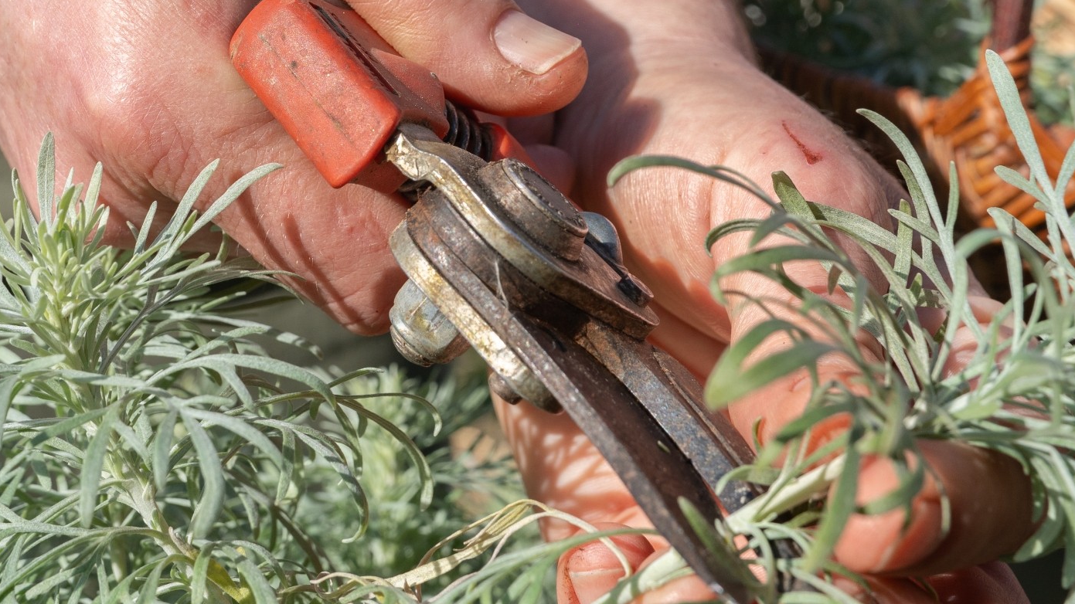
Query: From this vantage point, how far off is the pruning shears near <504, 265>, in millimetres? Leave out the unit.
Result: 275
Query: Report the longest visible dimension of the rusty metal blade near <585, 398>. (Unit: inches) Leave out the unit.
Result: 3.4
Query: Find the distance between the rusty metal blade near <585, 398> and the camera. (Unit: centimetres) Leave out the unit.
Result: 25.8
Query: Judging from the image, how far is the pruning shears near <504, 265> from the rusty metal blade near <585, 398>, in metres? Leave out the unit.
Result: 0.030
